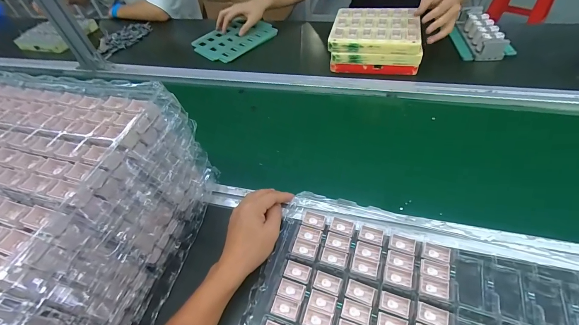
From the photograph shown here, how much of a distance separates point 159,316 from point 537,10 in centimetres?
254.4

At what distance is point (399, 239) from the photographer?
39.8cm

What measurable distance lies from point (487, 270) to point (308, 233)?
0.771 feet

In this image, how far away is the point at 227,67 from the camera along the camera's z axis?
0.786 metres

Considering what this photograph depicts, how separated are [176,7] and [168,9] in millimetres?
67

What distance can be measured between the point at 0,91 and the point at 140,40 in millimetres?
565

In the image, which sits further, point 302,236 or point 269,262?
point 302,236

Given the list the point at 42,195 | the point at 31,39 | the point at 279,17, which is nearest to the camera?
the point at 42,195

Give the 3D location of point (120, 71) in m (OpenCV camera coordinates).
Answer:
(-0.498, -0.268, 0.833)

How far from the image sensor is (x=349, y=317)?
0.346 metres

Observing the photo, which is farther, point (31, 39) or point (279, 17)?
point (279, 17)

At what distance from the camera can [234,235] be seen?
376 mm

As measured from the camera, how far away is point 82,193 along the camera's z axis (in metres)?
0.275

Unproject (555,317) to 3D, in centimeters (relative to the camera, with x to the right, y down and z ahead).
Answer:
(31.6, 18.4, 33.5)

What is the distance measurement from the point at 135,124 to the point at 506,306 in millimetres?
492

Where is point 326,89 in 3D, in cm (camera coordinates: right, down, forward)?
(8.8, -17.3, 67.4)

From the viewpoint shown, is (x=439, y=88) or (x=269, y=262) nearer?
(x=269, y=262)

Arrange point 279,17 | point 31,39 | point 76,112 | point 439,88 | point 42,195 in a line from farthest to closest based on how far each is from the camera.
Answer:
point 279,17
point 31,39
point 439,88
point 76,112
point 42,195

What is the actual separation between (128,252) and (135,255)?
1.9 cm

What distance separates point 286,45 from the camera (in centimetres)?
95.7

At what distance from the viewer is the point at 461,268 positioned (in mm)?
374

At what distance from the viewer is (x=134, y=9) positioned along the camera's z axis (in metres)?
1.007

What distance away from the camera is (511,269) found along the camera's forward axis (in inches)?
14.42
